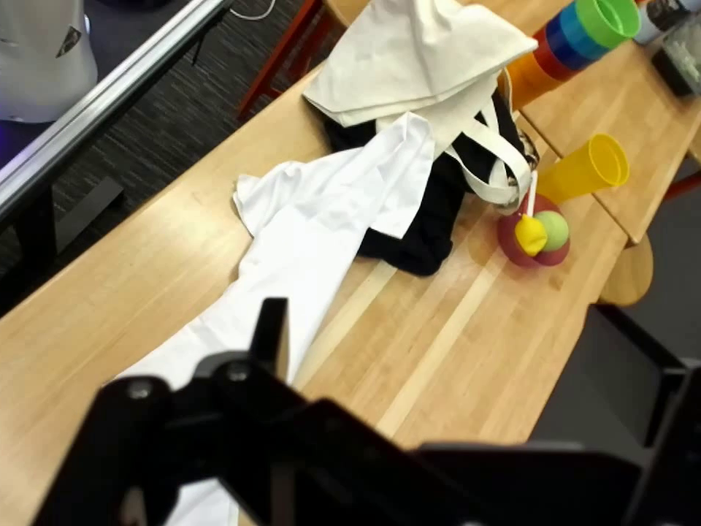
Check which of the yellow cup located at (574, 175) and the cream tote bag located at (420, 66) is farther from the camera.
The yellow cup
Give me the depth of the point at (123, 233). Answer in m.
Approximately 0.609 meters
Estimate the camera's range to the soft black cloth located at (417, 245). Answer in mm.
Approximately 741 millimeters
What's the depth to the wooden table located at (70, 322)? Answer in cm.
Approximately 56.1 centimeters
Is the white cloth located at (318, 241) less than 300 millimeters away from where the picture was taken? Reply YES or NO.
NO
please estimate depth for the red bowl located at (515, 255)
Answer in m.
Approximately 0.838 meters
